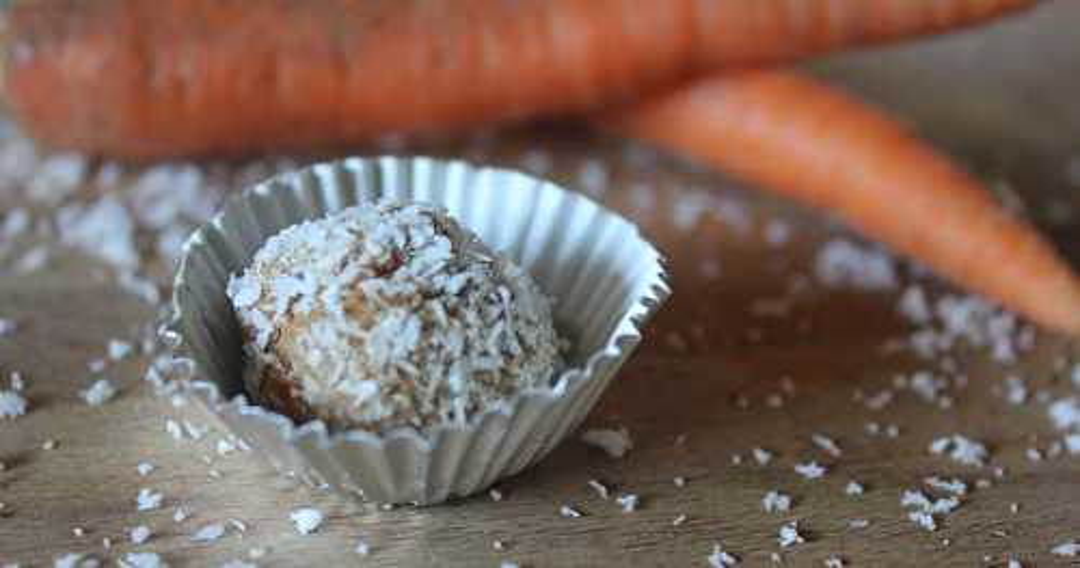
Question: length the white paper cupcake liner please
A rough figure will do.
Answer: 50 mm

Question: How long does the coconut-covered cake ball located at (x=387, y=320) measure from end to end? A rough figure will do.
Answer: 30 mm

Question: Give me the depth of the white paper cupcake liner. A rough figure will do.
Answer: 216 mm

